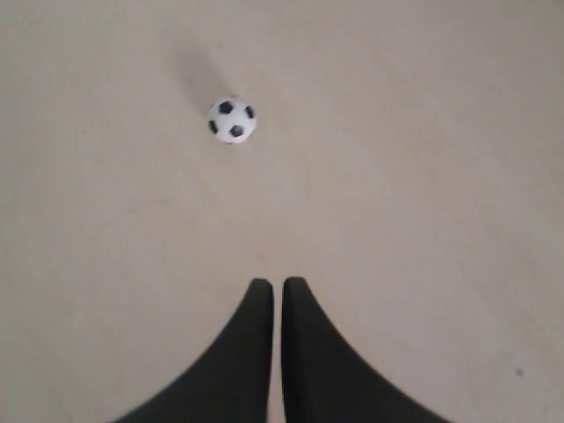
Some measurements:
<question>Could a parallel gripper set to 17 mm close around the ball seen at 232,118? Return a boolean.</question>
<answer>False</answer>
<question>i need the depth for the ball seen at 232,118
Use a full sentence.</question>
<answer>The camera sees the ball seen at 232,118 at a depth of 299 mm.</answer>
